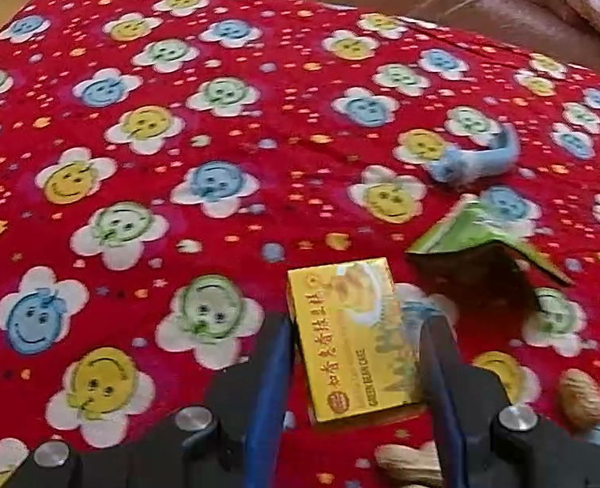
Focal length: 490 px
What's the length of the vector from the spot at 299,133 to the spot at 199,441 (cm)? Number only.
21.2
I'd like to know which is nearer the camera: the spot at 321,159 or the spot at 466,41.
spot at 321,159
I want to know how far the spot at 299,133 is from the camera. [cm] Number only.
26.6
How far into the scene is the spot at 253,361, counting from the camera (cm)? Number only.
10.2
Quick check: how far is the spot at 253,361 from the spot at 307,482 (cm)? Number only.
8.3
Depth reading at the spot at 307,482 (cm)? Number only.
15.8
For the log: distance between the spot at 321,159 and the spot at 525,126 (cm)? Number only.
16.1
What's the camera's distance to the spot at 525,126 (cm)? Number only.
31.1
